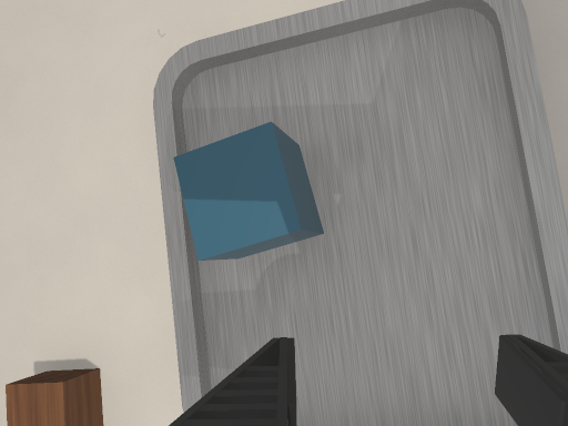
the spot at pixel 361,20/the spot at pixel 567,255 closer to camera - The spot at pixel 567,255
measured distance the tray at 392,201 to the block at 247,194 - 1.8 inches
the spot at pixel 567,255 → the spot at pixel 487,271 length - 0.8 inches
